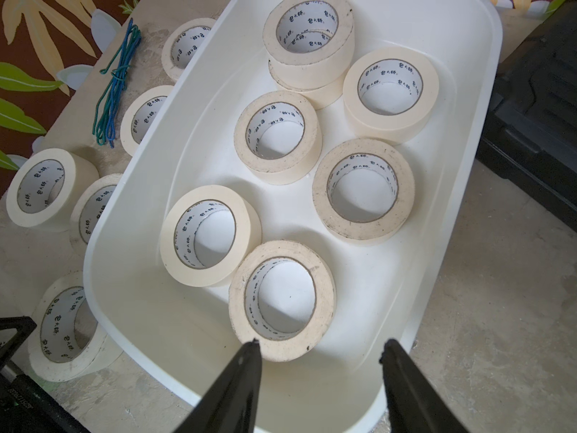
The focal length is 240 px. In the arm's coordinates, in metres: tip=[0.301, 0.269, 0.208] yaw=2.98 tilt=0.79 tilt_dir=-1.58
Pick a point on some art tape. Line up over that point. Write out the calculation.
Art tape: pixel (362, 189)
Going straight down, the gripper lands at: (344, 320)
Gap right in the picture ~ 0.027 m
Gap up in the picture ~ 0.147 m
Picture right, in the arm's axes = (cos(yaw), sin(yaw)) = (cos(2.98), sin(2.98)) = (-0.987, 0.161)
Picture up, in the arm's axes = (-sin(yaw), cos(yaw)) = (-0.161, -0.987)
Move = gap right * picture right + gap up * picture up = 0.027 * (-0.987, 0.161) + 0.147 * (-0.161, -0.987) = (-0.050, -0.141) m
Target = tip + move = (0.301, 0.269) + (-0.050, -0.141) = (0.251, 0.128) m
Distance to move = sqrt((-0.050)**2 + (-0.141)**2) = 0.150 m
Lined up before the move (within 0.02 m)? 0.150 >= 0.02, so no
